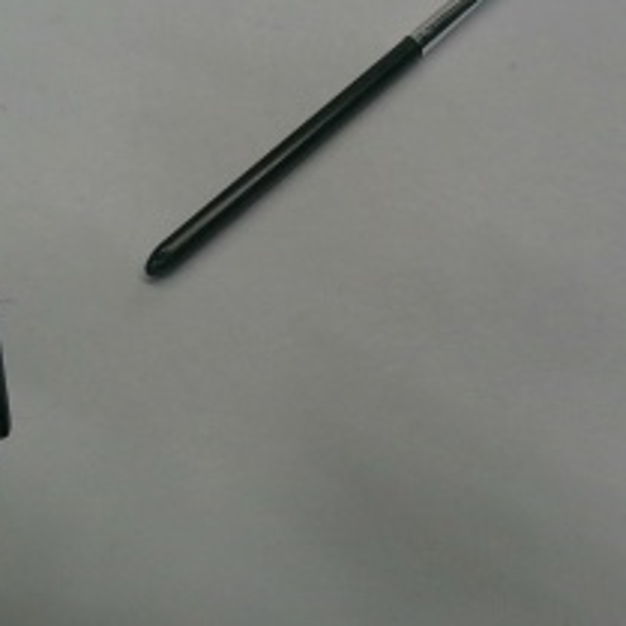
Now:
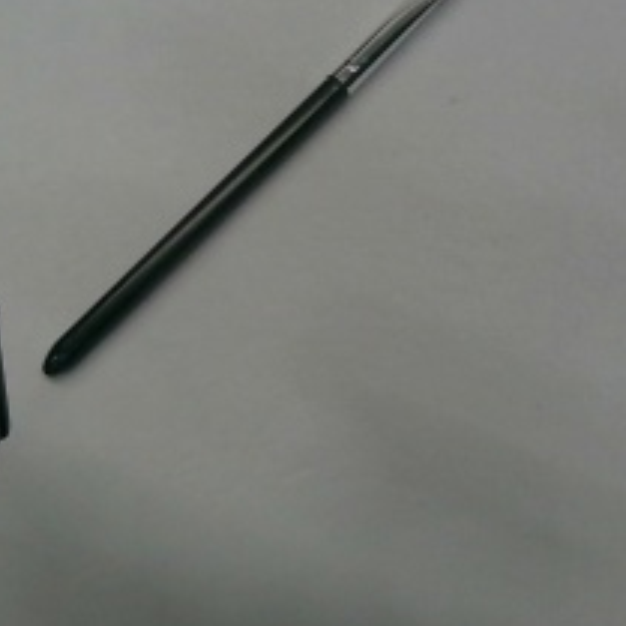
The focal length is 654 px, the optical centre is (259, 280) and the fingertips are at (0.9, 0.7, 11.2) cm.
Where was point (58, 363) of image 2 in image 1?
[157, 267]
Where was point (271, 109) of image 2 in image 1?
[351, 64]
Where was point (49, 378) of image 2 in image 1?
[149, 280]
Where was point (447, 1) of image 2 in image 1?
out of view
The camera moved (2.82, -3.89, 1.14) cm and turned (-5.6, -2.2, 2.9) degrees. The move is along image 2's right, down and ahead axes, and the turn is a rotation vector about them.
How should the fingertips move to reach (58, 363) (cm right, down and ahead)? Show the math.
Match in image 1: (157, 267)
Lens distortion: small
Corrected for the turn = (157, 267) rotated by (5.6, 2.2, -2.9) degrees = (180, 208)
Parallax in y = 208 - 363 = -155 px
Pixels from centre = 208 - 280 = -72 px
Depth = (focal length × move down - pixels from centre × move ahead) / parallax = (654 × (-3.89) - (-72) × 1.14) / (-155) = (-2544.06 - (-82.08)) / (-155) = -2461.98 / (-155) = 15.9 cm
Right of the camera = (x - centre x) × depth / focal length = (58 - 259) × 15.9 / 654 = -4.9 cm
Down from the camera = (y - centre y) × depth / focal length = (363 - 280) × 15.9 / 654 = 2.0 cm
Offset = (right, down, depth) - fingertips = (-4.9, 2.0, 15.9) - (0.9, 0.7, 11.2) = (-5.8, 1.3, 4.7) cm
Between the fingers? no
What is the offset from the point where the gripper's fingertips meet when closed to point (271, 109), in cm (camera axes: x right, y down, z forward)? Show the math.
Match in image 1: (351, 64)
Lens distortion: small
Corrected for the turn = (351, 64) rotated by (5.6, 2.2, -2.9) degrees = (368, -16)
Parallax in y = -16 - 109 = -125 px
Pixels from centre = -16 - 280 = -296 px
Depth = (focal length × move down - pixels from centre × move ahead) / parallax = (654 × (-3.89) - (-296) × 1.14) / (-125) = (-2544.06 - (-337.44)) / (-125) = -2206.62 / (-125) = 17.7 cm
Right of the camera = (x - centre x) × depth / focal length = (271 - 259) × 17.7 / 654 = 0.3 cm
Down from the camera = (y - centre y) × depth / focal length = (109 - 280) × 17.7 / 654 = -4.6 cm
Offset = (right, down, depth) - fingertips = (0.3, -4.6, 17.7) - (0.9, 0.7, 11.2) = (-0.6, -5.3, 6.5) cm
Between the fingers? no
